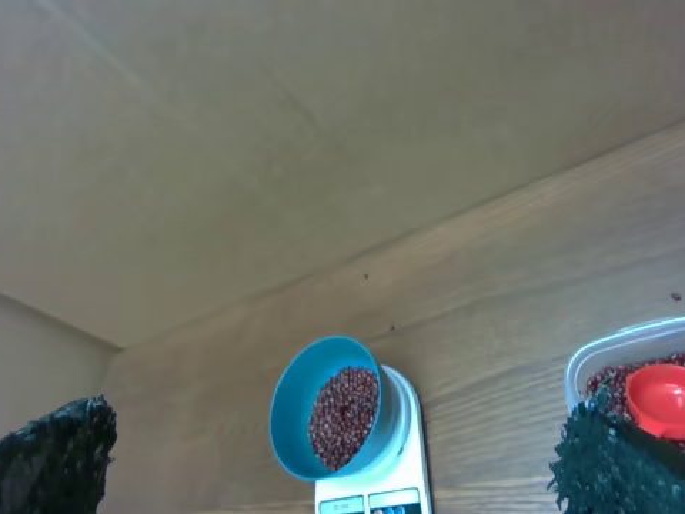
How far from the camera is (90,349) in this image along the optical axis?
1.112 meters

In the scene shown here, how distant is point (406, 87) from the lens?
54.5 cm

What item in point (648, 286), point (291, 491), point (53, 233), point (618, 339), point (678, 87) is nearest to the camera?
point (618, 339)

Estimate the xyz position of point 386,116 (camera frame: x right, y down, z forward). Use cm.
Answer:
(5.4, -17.5, 57.7)

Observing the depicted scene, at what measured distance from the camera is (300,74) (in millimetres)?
535

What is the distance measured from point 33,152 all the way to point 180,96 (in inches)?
9.81

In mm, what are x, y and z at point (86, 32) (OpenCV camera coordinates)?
(-279, -245, 499)

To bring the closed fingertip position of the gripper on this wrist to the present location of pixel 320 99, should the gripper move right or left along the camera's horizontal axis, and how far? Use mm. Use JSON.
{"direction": "left", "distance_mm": 27}

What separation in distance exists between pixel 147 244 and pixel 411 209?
1.491ft

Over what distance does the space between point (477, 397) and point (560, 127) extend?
351mm

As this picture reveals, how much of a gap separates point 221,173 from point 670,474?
65.2cm

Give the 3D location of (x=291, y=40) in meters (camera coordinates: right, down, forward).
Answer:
(-0.055, -0.236, 0.502)

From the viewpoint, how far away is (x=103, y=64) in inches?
20.86

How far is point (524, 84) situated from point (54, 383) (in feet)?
3.606

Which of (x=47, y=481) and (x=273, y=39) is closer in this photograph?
(x=47, y=481)

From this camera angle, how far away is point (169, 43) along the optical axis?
0.507 m

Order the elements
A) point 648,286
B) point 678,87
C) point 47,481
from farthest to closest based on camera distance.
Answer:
1. point 678,87
2. point 648,286
3. point 47,481

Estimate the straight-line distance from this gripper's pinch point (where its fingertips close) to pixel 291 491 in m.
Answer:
0.616

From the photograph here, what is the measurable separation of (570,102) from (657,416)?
14.16 inches

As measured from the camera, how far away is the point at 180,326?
102.6cm

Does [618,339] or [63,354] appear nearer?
[618,339]

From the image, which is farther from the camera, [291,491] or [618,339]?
[291,491]

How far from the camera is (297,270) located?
0.842 metres

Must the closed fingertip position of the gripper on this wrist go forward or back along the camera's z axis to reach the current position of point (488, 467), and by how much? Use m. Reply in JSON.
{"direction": "forward", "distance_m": 0.404}

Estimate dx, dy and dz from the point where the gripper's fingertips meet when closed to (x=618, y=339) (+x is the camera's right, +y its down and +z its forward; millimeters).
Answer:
(250, 40, 320)

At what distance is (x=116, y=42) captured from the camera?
0.507 meters

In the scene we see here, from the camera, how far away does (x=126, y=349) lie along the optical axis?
44.46 inches
